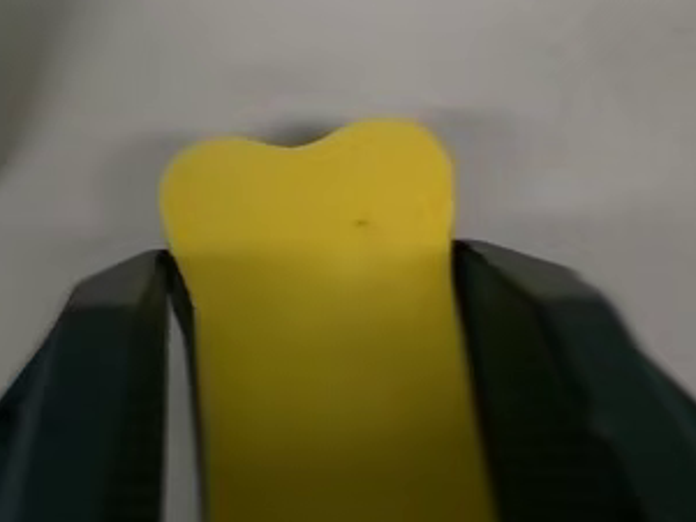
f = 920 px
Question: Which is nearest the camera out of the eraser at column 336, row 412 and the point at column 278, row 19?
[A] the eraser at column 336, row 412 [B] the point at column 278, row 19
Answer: [A]

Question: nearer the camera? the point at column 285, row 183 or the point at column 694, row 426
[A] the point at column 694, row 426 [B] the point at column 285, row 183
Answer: [A]

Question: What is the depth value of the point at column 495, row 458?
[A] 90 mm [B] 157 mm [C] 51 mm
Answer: [A]

